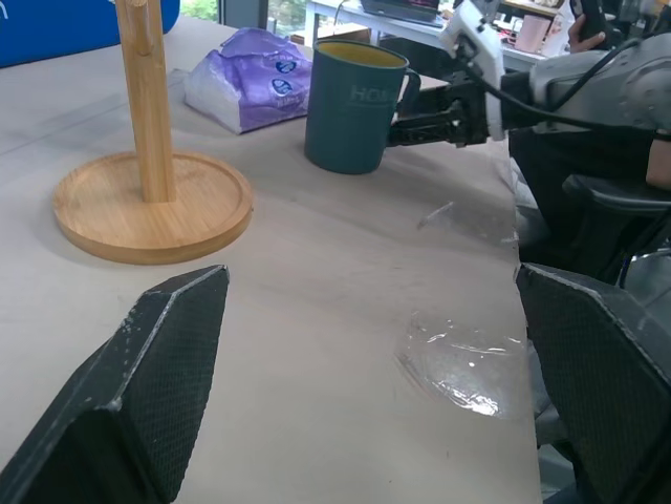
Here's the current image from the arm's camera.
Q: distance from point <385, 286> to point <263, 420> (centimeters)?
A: 10.7 centimeters
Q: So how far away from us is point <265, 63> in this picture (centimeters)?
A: 38.0 centimeters
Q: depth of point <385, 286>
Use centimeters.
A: 23.5 centimeters
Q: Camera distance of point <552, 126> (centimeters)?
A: 31.6 centimeters
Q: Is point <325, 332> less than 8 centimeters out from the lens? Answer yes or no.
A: no
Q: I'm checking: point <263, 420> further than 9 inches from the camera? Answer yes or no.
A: no
